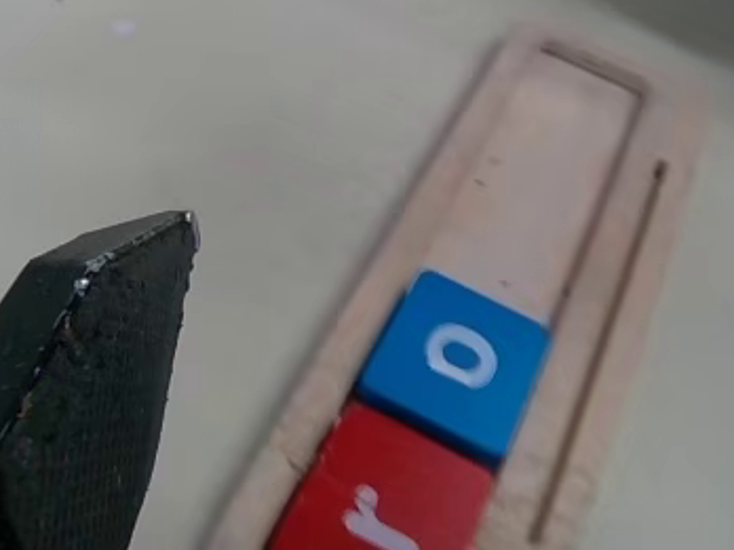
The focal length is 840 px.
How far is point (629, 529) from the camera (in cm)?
15.7
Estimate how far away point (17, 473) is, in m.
0.061
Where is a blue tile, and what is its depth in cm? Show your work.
Location: (454, 367)
Endpoints: (387, 331), (525, 400)
Apparent span = √((525 − 387)² + (400 − 331)²) = 154 px
Actual span ≈ 3.0 cm
Distance from the camera = focal length × actual span / apparent span = 840 × 3.0 / 154 = 16.4 cm
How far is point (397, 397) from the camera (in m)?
0.156
